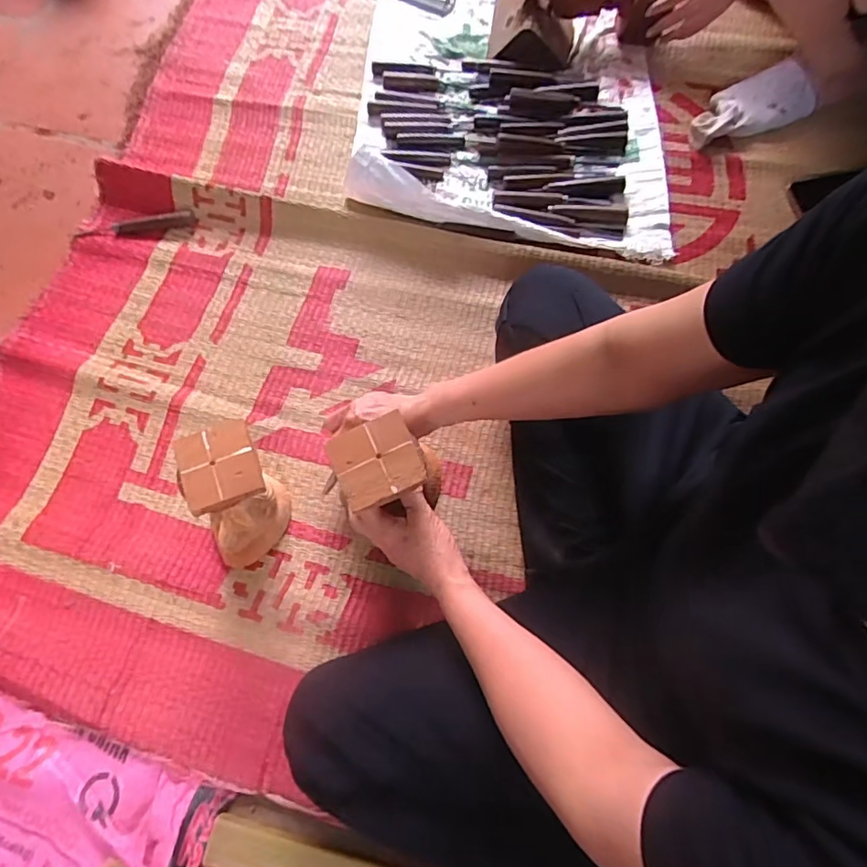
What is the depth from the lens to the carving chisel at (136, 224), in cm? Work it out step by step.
Edge pixels: (74, 236), (197, 219)
Actual span parallel to the image plane ~ 18.8 cm
Span in the image = sqrt((197 - 74)**2 + (236 - 219)**2) = 124 px
Focal length ~ 540 px
Distance = focal length * actual span / span in the image = 540 * 18.8 / 124 = 81.9 cm
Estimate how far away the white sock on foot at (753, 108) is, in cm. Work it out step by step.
Edge pixels: (691, 140), (812, 81)
Actual span parallel to the image plane ~ 20.7 cm
Span in the image = sqrt((812 - 691)**2 + (140 - 81)**2) = 135 px
Distance = focal length * actual span / span in the image = 540 * 20.7 / 135 = 82.8 cm
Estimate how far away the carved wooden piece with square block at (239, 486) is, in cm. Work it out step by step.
Edge pixels: (184, 436), (263, 559)
Actual span parallel to the image plane ~ 15.7 cm
Span in the image = sqrt((263 - 184)**2 + (559 - 436)**2) = 146 px
Distance = focal length * actual span / span in the image = 540 * 15.7 / 146 = 58.1 cm
